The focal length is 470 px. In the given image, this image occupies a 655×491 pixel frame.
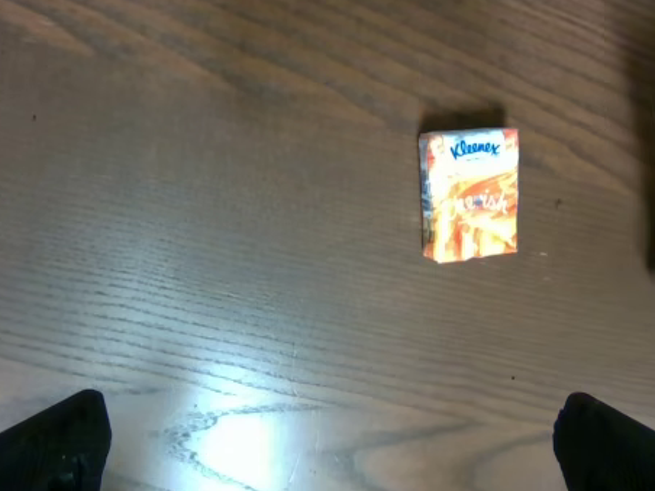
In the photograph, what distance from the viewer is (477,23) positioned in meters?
0.276

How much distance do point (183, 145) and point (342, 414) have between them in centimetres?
19.8

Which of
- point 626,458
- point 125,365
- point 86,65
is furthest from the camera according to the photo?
point 125,365

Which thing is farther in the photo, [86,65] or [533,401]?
[533,401]

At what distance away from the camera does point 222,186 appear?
26.7 centimetres

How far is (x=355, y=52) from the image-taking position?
0.266 meters

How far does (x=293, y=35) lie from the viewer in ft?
0.845

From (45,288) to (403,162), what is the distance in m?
0.217

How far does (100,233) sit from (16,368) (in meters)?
0.093

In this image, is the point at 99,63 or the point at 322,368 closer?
the point at 99,63

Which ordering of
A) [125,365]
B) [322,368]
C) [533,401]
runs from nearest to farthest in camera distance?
[125,365] < [322,368] < [533,401]

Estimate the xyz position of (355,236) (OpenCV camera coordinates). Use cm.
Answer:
(1.7, -0.5, 28.9)

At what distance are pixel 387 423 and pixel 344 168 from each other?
176mm

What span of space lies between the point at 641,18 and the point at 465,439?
0.304 metres

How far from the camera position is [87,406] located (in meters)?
0.090

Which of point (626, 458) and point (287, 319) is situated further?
point (287, 319)

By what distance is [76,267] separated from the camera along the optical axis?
260 mm

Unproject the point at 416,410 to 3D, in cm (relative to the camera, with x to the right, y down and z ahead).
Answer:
(6.2, 11.5, 32.4)

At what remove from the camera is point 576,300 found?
1.086 feet

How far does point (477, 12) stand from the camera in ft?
0.901

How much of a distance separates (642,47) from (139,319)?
0.356 metres

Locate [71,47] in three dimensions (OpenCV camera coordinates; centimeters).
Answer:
(-13.0, -10.1, 23.8)

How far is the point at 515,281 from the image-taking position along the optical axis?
0.318 m
